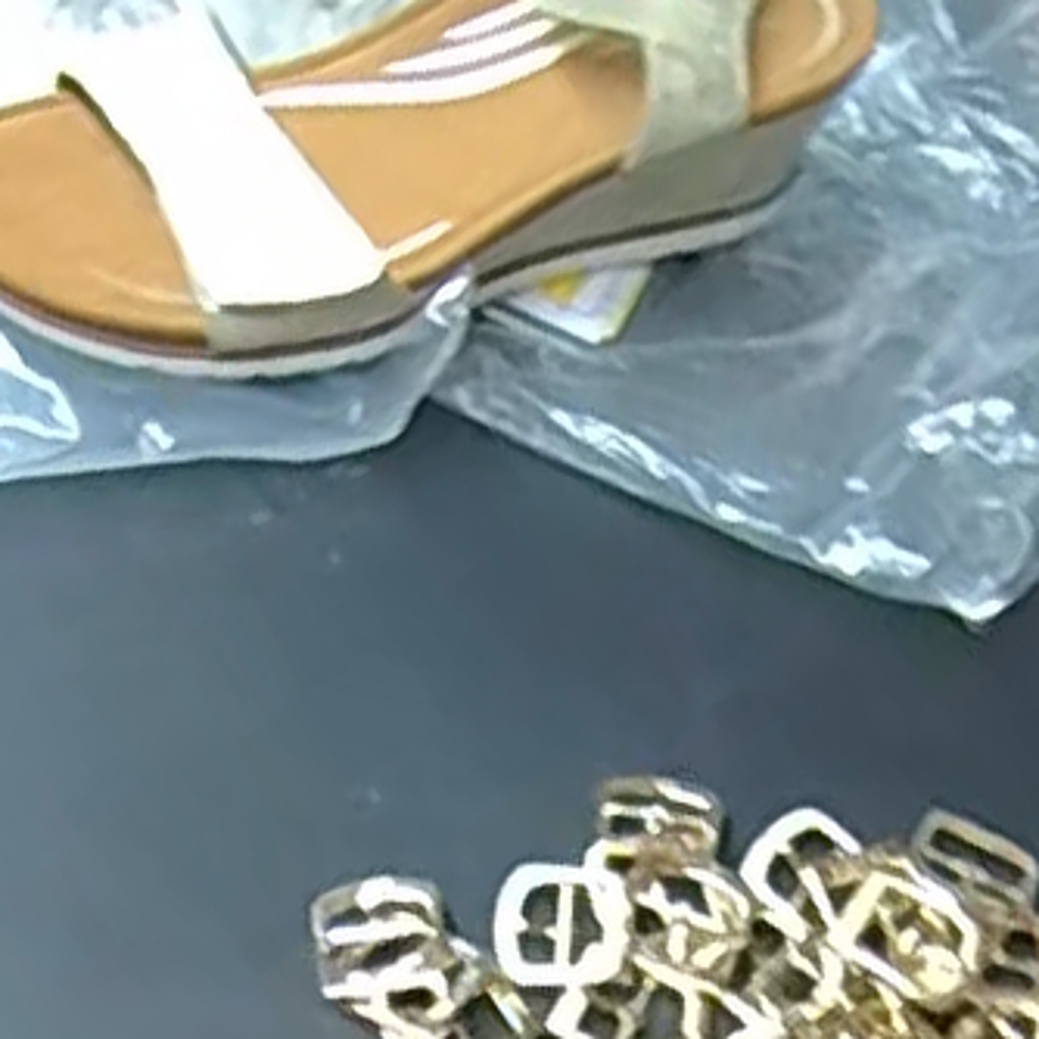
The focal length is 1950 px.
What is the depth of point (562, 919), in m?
0.383
